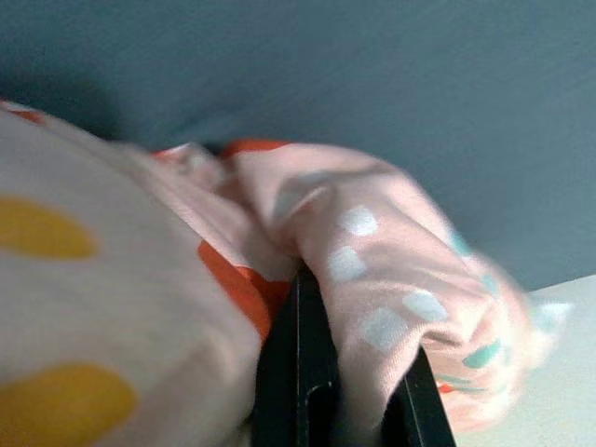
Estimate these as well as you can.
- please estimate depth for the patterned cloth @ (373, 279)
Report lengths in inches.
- 3.0 inches
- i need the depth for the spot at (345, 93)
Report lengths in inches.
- 6.0 inches
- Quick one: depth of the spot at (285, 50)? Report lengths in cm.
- 13.3 centimeters
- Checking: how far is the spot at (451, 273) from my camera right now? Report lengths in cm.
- 8.5 centimeters
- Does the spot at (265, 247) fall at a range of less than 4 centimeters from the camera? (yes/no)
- No
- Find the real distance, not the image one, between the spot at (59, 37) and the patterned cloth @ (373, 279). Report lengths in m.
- 0.121 meters
